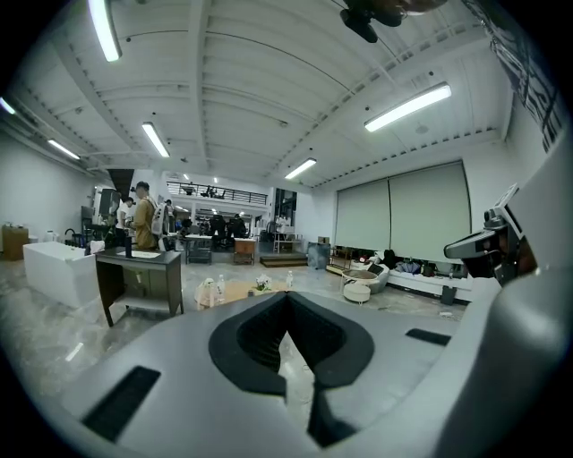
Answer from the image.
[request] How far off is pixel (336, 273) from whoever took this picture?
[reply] 3.616m
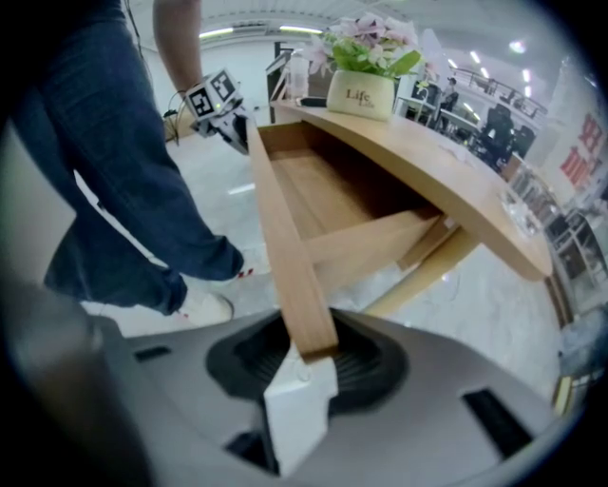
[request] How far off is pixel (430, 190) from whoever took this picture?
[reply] 0.087m
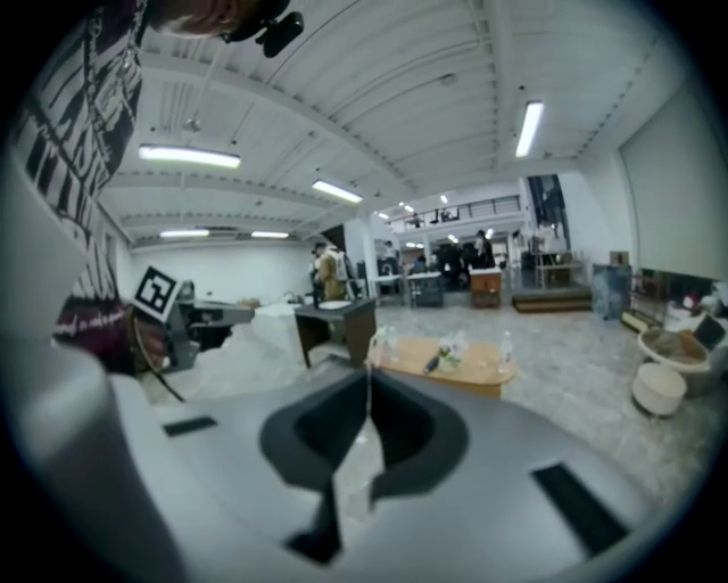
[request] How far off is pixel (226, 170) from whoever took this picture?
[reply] 1.908m
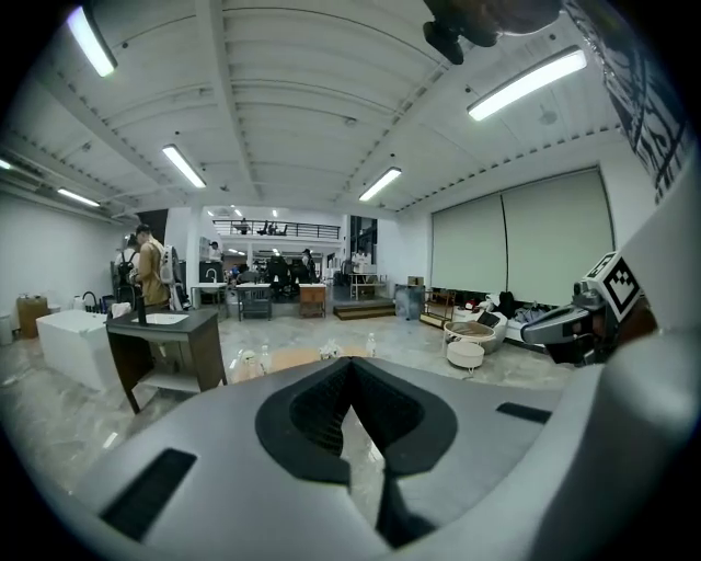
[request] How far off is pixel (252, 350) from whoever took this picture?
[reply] 2.032m
